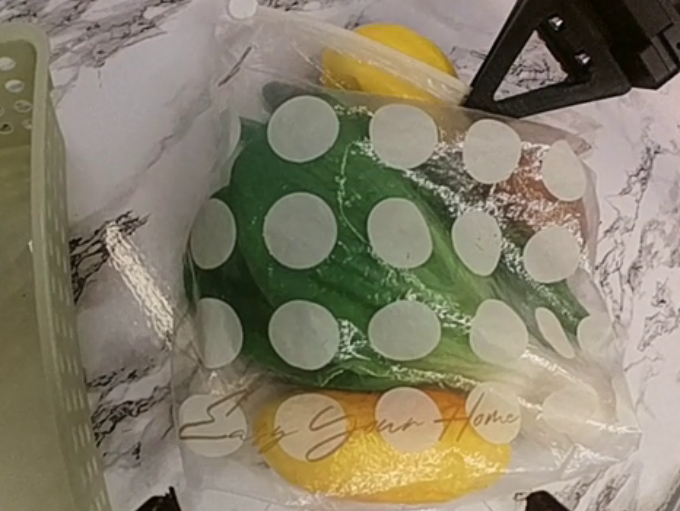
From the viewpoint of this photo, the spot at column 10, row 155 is 22 cm away.
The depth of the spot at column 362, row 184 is 19 cm.
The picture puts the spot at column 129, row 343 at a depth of 22 cm.
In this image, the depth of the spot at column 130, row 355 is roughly 22 cm.
